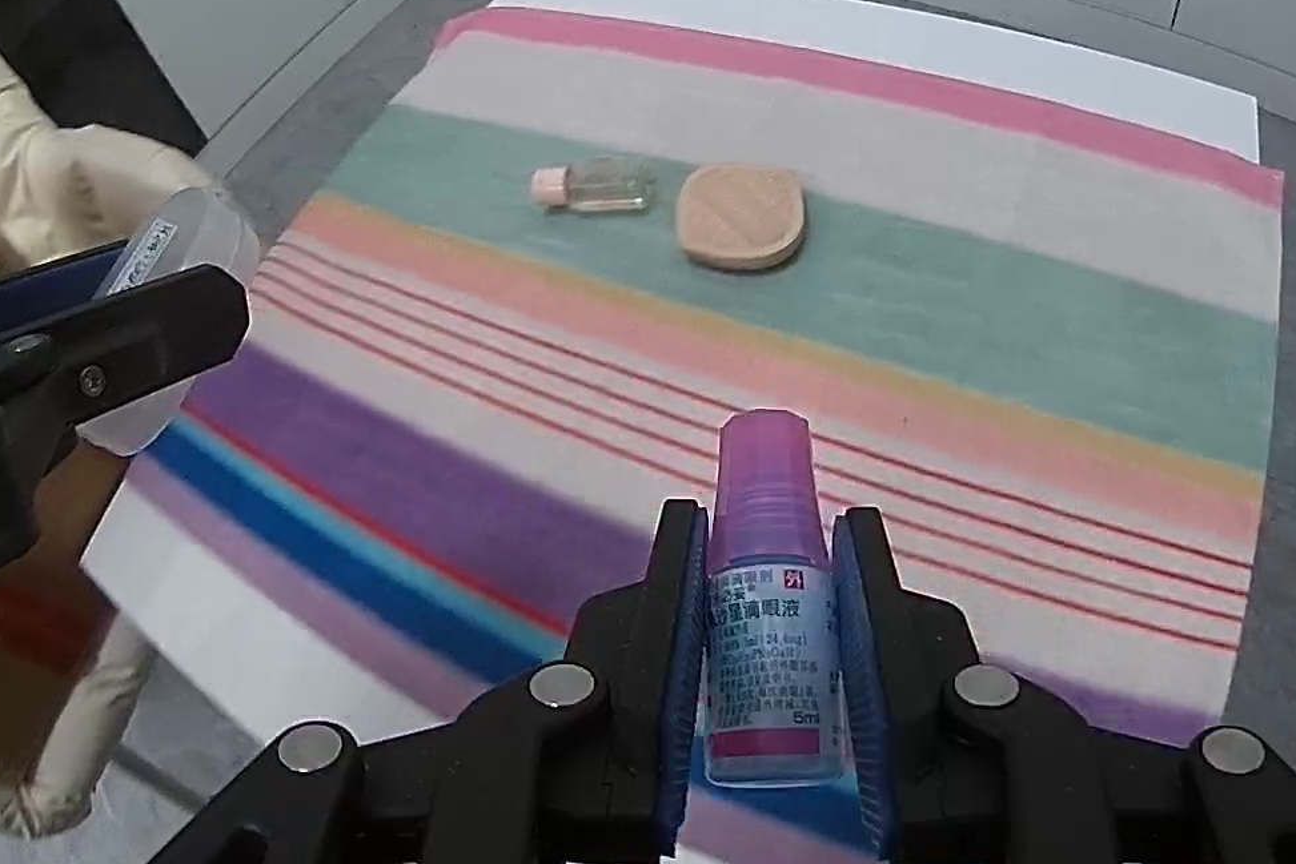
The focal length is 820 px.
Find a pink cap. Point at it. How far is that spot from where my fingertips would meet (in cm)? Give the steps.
Where the fingertips would meet: pixel (765, 544), depth ≈ 12.9 cm
Pink cap: pixel (766, 510), depth ≈ 11.2 cm
Forward = object depth − fingertip depth = 11.2 − 12.9 = -1.7 cm
Right of the fingertips ≈ 0.0 cm
Down from the fingertips ≈ -1.0 cm
Total distance = √(forward² + right² + down²) = √((-1.7)² + 0.0² + (-1.0)²) = 2.0 cm
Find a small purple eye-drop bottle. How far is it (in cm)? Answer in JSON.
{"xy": [773, 696], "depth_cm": 9.5}
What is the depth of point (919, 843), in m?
0.064
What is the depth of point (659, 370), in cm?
37.1
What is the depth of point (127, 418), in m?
0.124
